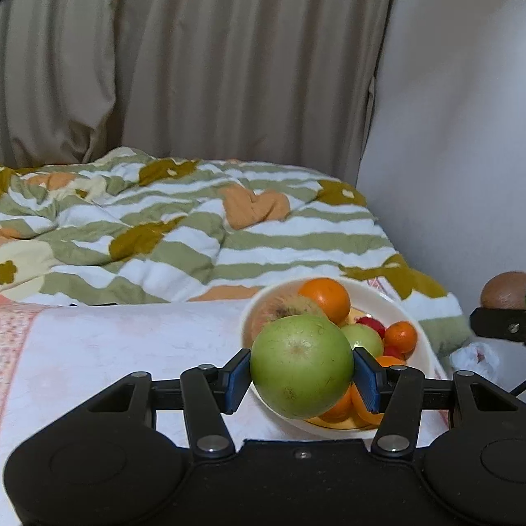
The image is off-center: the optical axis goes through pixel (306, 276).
Measured from the camera, what are the coordinates of the kiwi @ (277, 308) along x right, y down, z forward? Please use m. (-0.022, 0.019, 0.257)
